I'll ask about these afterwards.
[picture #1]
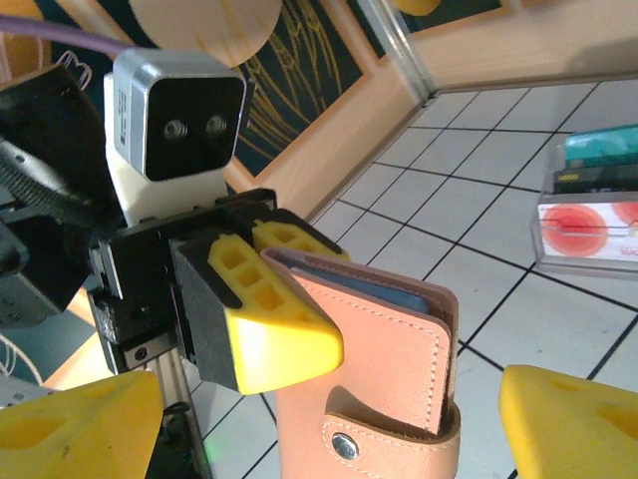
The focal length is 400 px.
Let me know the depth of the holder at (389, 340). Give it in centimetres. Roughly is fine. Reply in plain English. The photo places the holder at (389, 340) at a depth of 12 cm.
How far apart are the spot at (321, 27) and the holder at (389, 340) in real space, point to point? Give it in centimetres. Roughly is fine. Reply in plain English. Straight-line distance, the spot at (321, 27) to the holder at (389, 340): 75 cm.
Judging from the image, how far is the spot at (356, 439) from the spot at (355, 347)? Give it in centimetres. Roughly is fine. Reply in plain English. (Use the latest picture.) Between the spot at (356, 439) and the spot at (355, 347), the distance is 3 cm.
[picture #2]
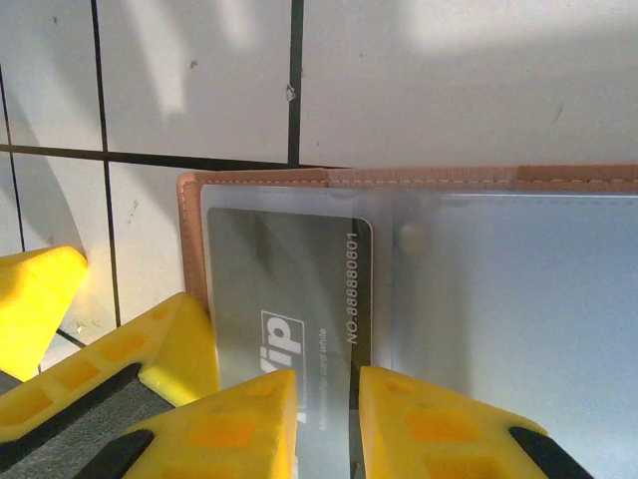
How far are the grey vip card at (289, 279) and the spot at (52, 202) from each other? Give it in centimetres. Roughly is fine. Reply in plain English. The segment joining the grey vip card at (289, 279) and the spot at (52, 202) has a length of 16 cm.
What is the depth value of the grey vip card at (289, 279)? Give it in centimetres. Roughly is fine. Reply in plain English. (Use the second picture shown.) The z-distance from the camera to the grey vip card at (289, 279) is 10 cm.
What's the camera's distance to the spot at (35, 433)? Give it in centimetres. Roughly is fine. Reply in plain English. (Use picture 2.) The distance from the camera to the spot at (35, 433) is 8 cm.
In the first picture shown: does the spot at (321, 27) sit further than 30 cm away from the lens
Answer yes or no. yes
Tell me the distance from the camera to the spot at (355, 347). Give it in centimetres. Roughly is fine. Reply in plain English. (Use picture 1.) The photo places the spot at (355, 347) at a depth of 12 cm.
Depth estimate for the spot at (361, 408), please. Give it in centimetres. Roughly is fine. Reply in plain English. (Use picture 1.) From where the picture was taken, the spot at (361, 408) is about 13 cm away.
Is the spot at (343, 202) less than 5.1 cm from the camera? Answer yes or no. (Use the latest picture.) no
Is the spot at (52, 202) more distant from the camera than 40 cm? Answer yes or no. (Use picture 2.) no
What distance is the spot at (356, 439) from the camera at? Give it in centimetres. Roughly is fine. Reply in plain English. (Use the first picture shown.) The spot at (356, 439) sits 13 cm from the camera.
